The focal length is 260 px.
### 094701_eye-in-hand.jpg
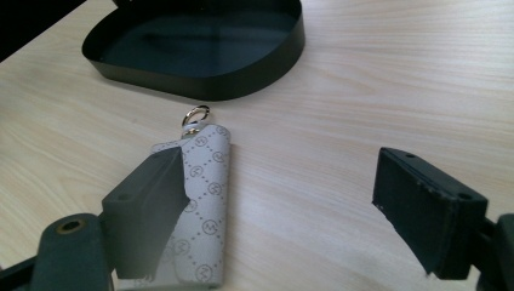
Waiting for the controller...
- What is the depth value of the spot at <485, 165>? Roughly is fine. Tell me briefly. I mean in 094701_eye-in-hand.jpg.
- Estimated at 15 centimeters.
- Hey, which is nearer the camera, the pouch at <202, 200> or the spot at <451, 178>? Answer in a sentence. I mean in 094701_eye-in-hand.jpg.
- I'd say the spot at <451, 178>.
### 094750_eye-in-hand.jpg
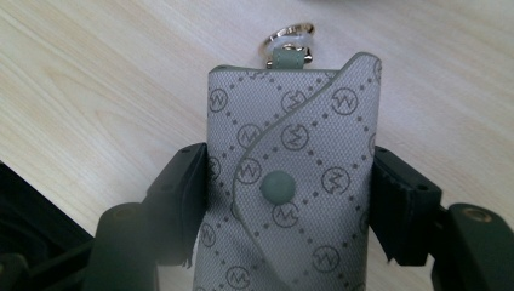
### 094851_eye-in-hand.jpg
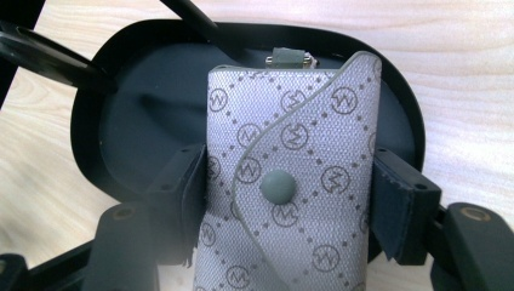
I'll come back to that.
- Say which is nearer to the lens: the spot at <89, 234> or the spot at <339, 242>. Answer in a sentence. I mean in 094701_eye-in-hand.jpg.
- That would be the spot at <89, 234>.
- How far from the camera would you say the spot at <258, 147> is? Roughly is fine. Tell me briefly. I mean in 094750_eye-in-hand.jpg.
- Roughly 7 centimeters.
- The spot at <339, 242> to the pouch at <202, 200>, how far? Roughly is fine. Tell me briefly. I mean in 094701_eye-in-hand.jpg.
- approx 8 centimeters
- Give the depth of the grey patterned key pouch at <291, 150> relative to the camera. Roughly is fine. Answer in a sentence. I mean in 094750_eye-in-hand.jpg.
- It's roughly 7 centimeters from the lens.
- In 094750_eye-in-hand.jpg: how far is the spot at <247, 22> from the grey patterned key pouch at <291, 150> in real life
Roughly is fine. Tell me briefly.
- About 10 centimeters, straight-line.
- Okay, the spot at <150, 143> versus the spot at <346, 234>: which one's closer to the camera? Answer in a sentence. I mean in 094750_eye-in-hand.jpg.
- Pretty sure it's the spot at <346, 234>.
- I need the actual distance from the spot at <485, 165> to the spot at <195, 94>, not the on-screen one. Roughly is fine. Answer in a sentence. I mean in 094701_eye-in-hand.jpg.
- My estimate is 22 centimeters.
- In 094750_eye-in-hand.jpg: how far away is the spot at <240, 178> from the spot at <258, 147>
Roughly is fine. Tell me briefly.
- About 1 centimeter apart.
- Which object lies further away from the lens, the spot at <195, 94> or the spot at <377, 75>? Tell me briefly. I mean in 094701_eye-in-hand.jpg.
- The spot at <195, 94>, by depth.
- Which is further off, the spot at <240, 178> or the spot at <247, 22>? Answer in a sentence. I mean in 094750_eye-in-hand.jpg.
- My answer is the spot at <247, 22>.
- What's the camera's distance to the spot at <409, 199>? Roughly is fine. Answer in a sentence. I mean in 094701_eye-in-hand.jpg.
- Its depth is about 8 centimeters.
